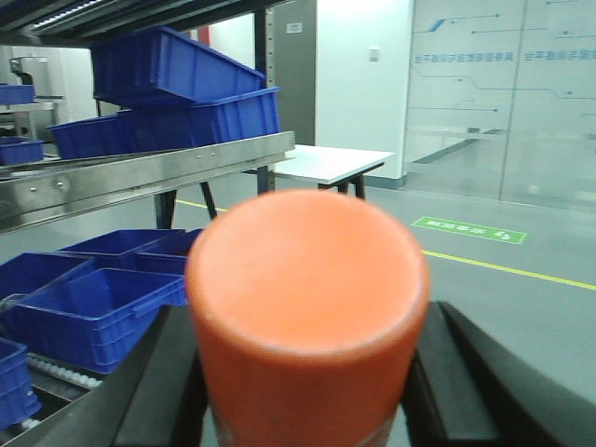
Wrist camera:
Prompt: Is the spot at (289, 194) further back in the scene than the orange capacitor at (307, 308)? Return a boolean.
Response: True

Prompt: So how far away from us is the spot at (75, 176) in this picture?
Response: 88.6 centimeters

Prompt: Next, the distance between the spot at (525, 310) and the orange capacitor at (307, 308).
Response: 275.3 centimeters

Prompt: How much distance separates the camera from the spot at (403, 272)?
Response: 8.1 centimeters

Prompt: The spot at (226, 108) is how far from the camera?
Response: 129.4 centimeters

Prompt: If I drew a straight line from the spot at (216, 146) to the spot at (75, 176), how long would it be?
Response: 42.0 centimeters

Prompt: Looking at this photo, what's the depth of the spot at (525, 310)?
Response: 248.7 centimeters

